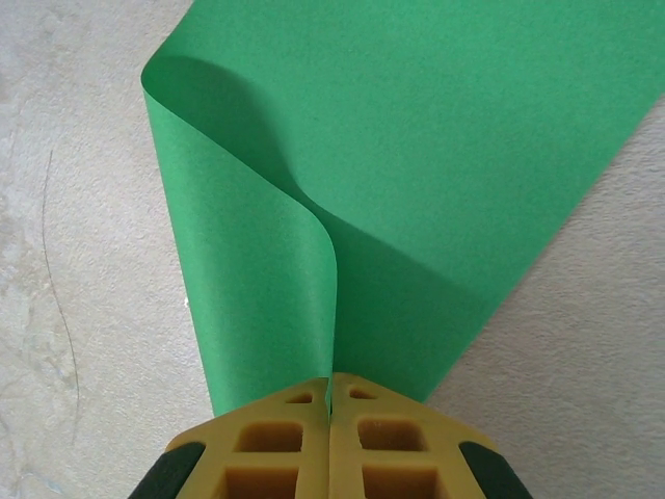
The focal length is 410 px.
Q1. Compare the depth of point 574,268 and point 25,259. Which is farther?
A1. Point 25,259

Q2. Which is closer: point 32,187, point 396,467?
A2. Point 396,467

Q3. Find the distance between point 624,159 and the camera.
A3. 7.3 centimetres

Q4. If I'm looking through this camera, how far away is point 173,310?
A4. 11.4 centimetres

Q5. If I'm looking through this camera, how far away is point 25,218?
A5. 13.5 centimetres

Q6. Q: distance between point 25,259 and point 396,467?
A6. 13.9 centimetres

